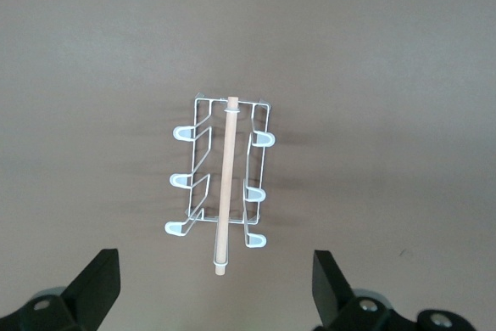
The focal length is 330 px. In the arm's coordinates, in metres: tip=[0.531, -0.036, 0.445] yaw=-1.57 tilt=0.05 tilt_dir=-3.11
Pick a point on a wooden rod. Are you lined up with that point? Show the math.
Wooden rod: at (221, 238)
Where the gripper would land: (228, 164)
Gap right in the picture ≈ -0.011 m
Gap up in the picture ≈ -0.105 m
Picture right, in the arm's axes = (cos(yaw), sin(yaw)) = (cos(-1.57), sin(-1.57)) = (0.001, -1.000)
Picture up, in the arm's axes = (-sin(yaw), cos(yaw)) = (1.000, 0.001)
Move = gap right × picture right + gap up × picture up = -0.011 × (0.001, -1.000) + (-0.105) × (1.000, 0.001) = (-0.105, 0.011) m
Target = tip + move = (0.531, -0.036) + (-0.105, 0.011) = (0.426, -0.025) m
Distance to move = √((-0.105)² + 0.011²) = 0.106 m
Lined up (within 0.02 m)? 0.106 ≥ 0.02, so no
